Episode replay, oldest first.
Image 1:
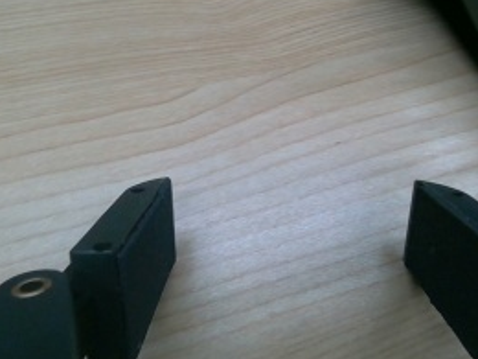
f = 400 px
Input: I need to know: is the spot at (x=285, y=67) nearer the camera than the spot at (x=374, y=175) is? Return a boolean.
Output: false
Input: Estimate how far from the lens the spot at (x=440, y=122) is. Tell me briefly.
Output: The spot at (x=440, y=122) sits about 131 millimetres away.
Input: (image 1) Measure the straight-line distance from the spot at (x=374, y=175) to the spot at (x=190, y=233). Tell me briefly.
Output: That's roughly 58 millimetres.
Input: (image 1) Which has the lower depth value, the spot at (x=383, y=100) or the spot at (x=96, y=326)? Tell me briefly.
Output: The spot at (x=96, y=326) is closer to the camera.
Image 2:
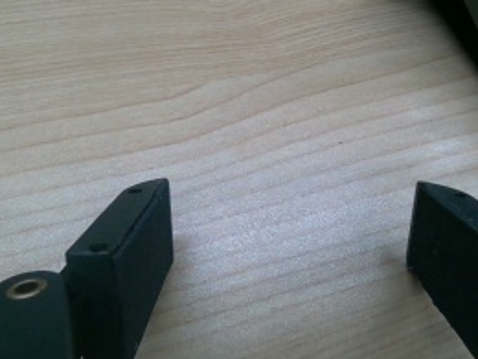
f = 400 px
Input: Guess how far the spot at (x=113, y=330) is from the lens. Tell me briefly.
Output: Somewhere near 68 millimetres.
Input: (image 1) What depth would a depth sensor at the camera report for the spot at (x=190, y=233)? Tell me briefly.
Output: The depth is 114 millimetres.
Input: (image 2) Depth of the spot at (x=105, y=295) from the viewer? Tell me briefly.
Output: Estimated at 67 millimetres.
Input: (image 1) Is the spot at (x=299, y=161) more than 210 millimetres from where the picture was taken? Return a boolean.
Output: false
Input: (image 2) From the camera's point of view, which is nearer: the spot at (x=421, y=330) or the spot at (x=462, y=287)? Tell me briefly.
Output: The spot at (x=462, y=287) sits closer.
